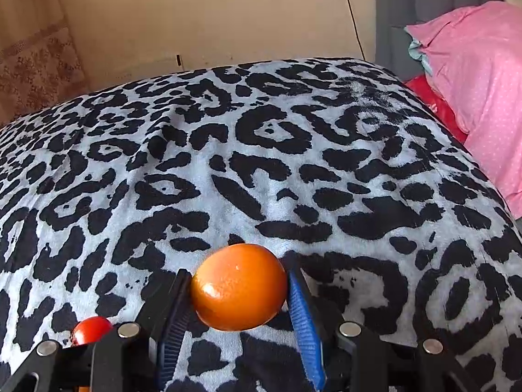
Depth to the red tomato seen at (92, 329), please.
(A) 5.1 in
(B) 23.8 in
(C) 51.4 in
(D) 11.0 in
A
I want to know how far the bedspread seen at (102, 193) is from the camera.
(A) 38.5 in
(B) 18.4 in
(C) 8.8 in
C
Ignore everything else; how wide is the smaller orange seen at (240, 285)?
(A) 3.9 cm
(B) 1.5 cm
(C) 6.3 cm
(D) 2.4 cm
A
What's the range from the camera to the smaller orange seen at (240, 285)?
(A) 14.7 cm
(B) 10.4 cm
B
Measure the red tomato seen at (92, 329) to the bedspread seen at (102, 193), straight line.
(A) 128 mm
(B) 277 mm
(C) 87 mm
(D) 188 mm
A
